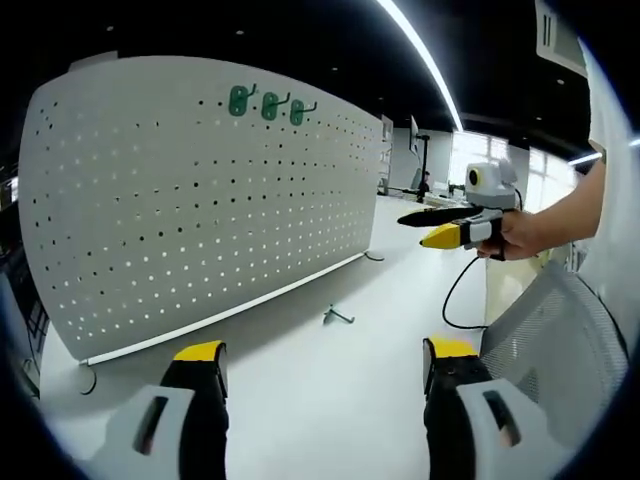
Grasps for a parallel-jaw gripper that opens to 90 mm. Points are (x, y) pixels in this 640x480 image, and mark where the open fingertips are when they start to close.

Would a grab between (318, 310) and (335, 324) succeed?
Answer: Yes

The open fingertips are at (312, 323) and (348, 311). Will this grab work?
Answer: Yes

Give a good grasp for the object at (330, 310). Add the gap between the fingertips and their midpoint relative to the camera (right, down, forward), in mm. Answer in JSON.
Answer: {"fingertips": [[330, 330], [332, 302]], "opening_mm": 74, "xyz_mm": [14, 115, 332]}

